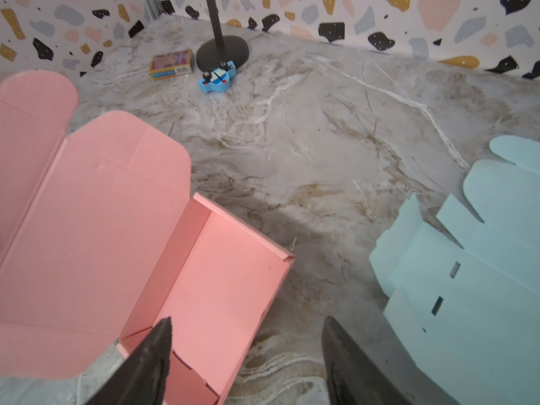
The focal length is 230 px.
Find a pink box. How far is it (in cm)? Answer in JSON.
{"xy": [113, 253], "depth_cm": 19.4}
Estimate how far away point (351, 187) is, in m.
0.30
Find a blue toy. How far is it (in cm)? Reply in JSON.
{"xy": [215, 82], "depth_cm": 42.6}
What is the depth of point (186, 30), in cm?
58.2
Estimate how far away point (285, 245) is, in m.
0.27
